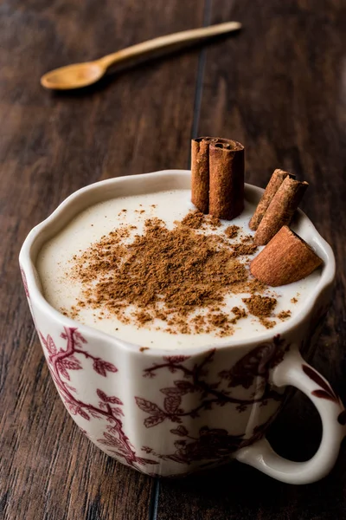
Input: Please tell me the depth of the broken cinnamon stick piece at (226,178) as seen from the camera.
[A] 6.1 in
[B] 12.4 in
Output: [B] 12.4 in
